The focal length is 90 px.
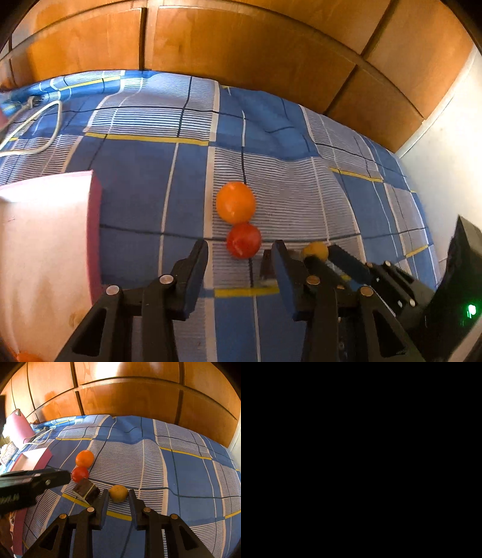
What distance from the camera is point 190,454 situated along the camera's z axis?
173 millimetres

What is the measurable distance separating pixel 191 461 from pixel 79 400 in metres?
0.441

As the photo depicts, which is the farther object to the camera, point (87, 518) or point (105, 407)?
point (105, 407)

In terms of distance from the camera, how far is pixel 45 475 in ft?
0.231

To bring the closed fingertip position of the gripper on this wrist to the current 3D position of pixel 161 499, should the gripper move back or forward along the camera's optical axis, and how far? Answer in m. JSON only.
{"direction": "back", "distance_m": 0.020}

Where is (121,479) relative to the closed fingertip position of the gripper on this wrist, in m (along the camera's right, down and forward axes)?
(0.004, -0.016, 0.024)

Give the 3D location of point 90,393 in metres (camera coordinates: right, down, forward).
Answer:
(-0.109, -0.282, 0.261)

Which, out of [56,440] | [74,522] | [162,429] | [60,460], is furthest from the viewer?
[56,440]

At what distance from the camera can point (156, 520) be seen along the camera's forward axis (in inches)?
2.43

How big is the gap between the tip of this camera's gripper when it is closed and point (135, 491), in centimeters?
2.5

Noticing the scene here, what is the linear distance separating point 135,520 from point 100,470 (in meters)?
0.118

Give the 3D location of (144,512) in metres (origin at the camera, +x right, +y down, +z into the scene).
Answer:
(0.023, 0.040, 0.072)

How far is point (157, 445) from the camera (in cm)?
18.7

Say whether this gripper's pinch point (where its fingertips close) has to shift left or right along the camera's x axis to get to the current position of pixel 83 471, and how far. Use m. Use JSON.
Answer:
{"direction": "left", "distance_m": 0.059}

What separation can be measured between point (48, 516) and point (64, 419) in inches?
16.66

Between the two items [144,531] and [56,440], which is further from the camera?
[56,440]

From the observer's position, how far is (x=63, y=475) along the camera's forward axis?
97mm

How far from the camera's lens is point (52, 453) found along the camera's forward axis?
22.1cm

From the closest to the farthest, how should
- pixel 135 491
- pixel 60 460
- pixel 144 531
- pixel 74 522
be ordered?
pixel 74 522 < pixel 144 531 < pixel 135 491 < pixel 60 460

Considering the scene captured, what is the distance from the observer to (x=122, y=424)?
254 millimetres

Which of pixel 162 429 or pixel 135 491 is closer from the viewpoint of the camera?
pixel 135 491

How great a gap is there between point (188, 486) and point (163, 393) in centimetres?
29.1

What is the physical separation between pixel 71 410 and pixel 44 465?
29.6cm

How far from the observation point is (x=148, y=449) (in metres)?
0.171

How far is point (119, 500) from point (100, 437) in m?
0.171

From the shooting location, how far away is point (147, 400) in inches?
9.70

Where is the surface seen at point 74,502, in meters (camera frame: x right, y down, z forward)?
(-0.072, 0.058, 0.130)
